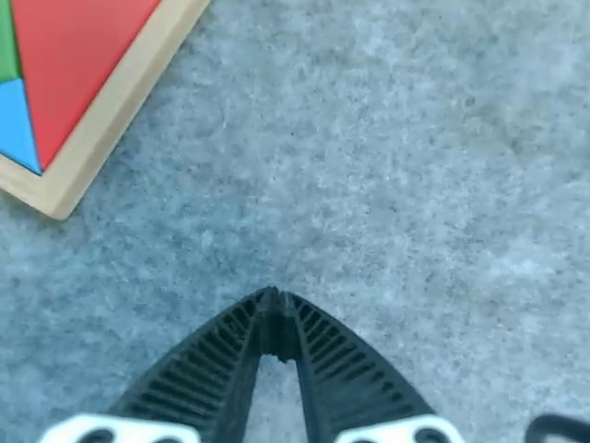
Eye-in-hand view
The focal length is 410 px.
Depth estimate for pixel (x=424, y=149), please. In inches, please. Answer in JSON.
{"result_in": 5.6}
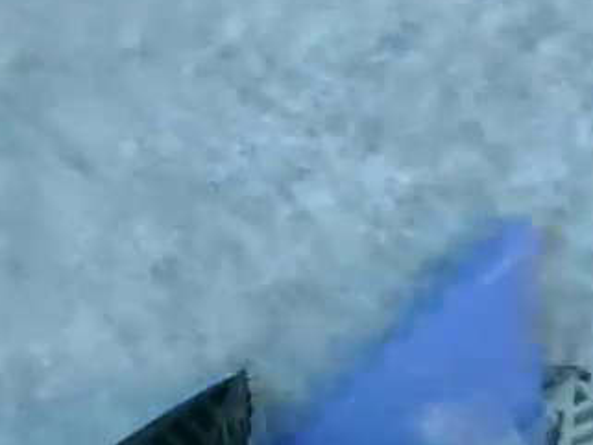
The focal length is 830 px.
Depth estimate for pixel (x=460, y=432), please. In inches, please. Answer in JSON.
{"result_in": 4.5}
